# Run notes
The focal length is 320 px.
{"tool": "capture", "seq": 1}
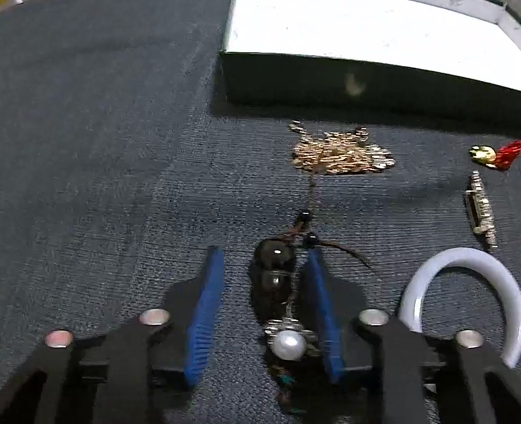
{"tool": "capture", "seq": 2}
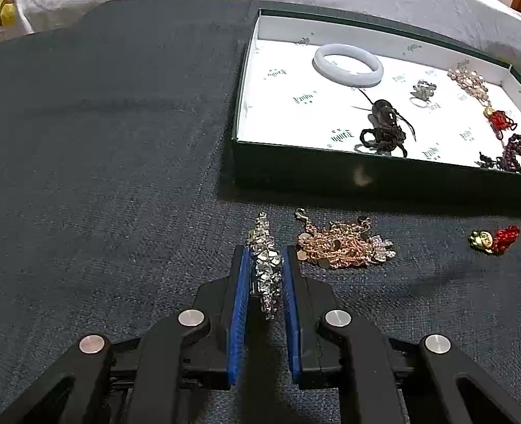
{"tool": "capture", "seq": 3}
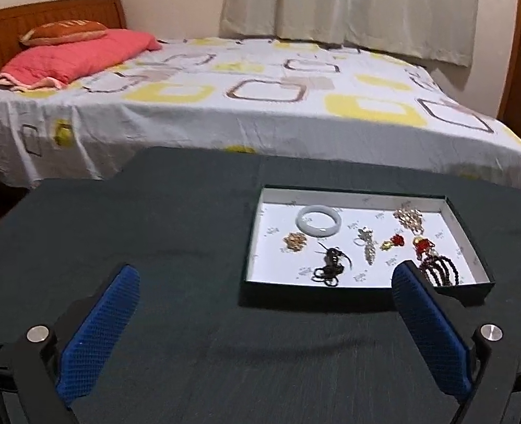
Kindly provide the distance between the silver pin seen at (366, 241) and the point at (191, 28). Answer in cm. 206.8 cm.
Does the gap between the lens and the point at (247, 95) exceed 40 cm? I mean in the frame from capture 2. No.
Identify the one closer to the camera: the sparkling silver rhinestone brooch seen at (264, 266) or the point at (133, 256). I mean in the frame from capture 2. The sparkling silver rhinestone brooch seen at (264, 266).
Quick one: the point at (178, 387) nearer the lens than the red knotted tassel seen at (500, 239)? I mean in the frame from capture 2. Yes.
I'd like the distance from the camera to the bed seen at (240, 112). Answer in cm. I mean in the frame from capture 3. 73.9 cm.
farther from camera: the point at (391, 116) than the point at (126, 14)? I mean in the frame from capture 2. No.
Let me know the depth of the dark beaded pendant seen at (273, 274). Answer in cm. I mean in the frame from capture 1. 11.6 cm.
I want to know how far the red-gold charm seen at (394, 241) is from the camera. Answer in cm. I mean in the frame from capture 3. 45.7 cm.
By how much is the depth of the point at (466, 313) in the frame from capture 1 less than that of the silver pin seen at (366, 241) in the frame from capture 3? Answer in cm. 34.5 cm.
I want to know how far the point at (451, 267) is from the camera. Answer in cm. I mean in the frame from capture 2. 16.2 cm.
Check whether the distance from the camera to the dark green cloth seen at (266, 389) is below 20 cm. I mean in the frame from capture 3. No.
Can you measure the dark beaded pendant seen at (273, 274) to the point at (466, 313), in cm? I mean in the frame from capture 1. 9.1 cm.
